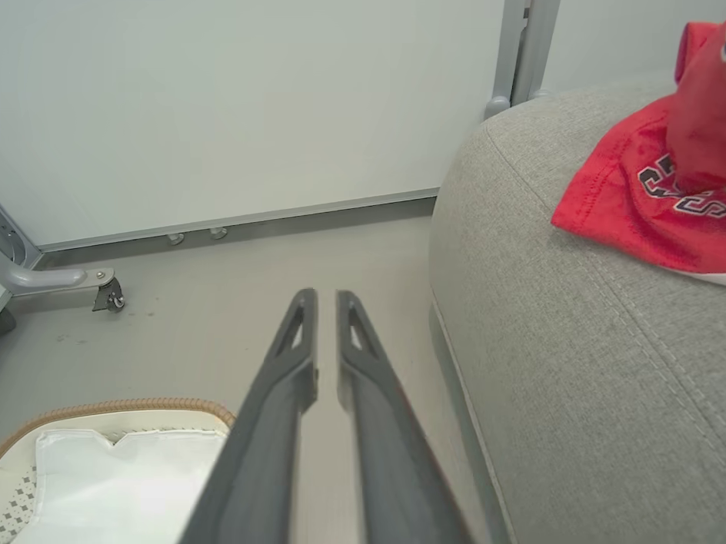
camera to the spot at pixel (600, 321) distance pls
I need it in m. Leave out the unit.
0.228
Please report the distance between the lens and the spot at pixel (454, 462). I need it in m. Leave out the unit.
0.470
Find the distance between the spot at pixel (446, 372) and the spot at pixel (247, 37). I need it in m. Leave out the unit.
0.561
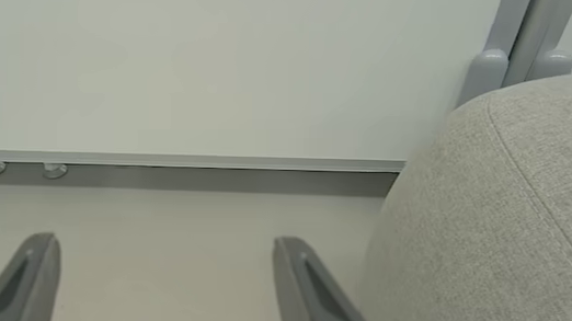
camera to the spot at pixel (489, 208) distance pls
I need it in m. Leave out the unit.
0.345
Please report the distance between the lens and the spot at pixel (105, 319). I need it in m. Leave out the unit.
0.594
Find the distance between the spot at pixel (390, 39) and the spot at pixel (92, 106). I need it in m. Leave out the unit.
0.365
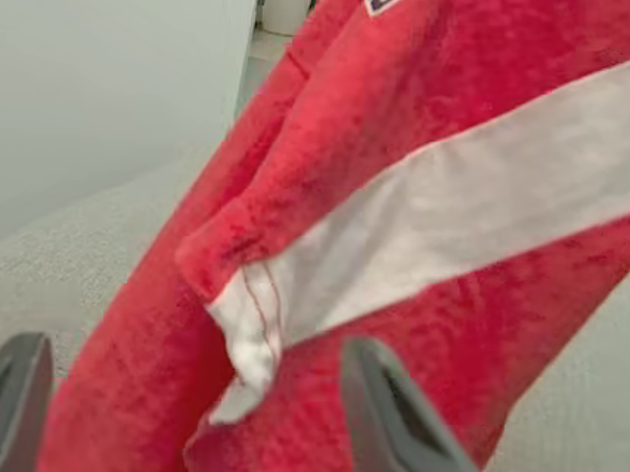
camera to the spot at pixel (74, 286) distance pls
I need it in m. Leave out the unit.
0.415
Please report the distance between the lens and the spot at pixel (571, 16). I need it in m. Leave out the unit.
0.187
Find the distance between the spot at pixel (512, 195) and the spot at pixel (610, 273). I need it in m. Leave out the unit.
0.029
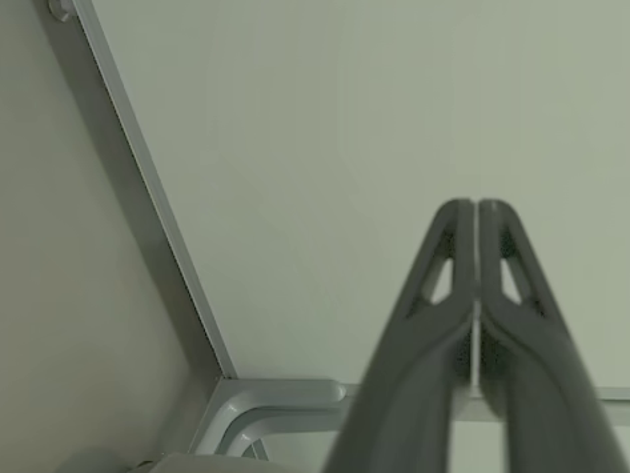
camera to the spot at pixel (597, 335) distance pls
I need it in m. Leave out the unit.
0.768
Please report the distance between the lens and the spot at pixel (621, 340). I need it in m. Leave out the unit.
0.765
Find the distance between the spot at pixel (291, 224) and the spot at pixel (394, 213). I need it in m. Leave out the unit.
0.126
